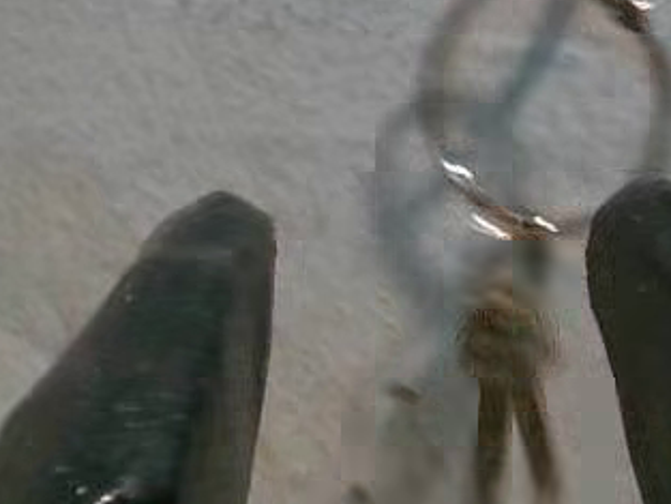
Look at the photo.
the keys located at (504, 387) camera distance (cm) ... 14.5
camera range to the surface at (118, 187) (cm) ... 18.1
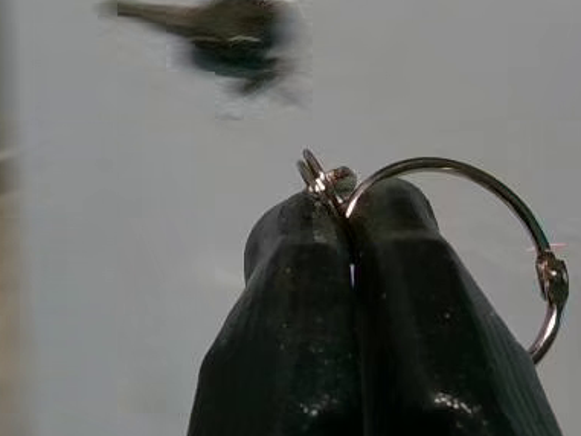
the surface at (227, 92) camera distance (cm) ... 19.6
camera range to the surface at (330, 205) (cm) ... 9.7
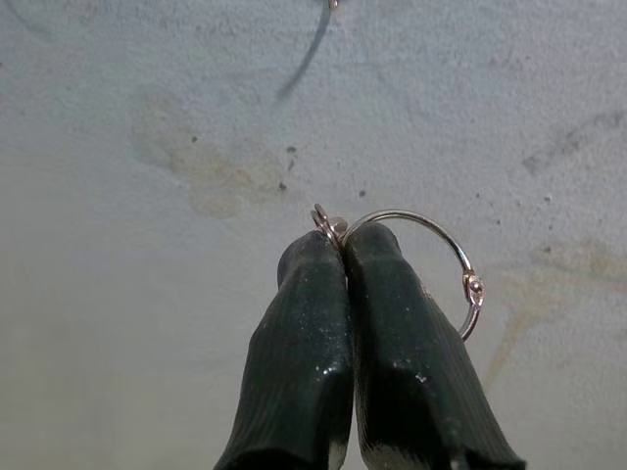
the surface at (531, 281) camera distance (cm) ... 23.9
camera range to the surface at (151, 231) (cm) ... 29.6
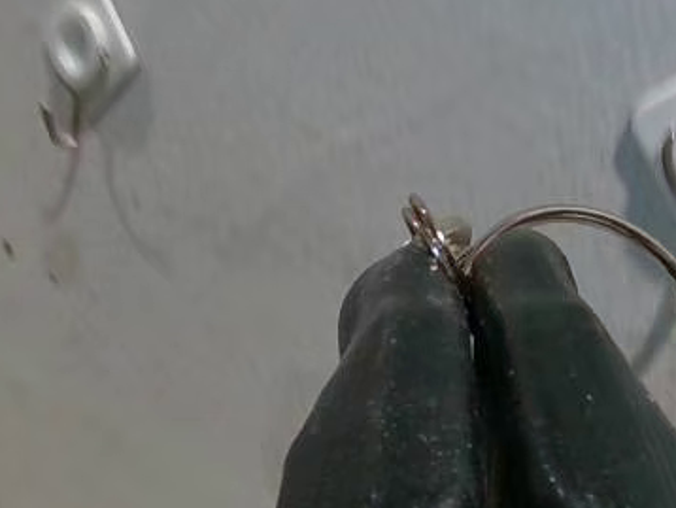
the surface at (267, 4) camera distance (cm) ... 23.1
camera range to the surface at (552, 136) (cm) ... 17.9
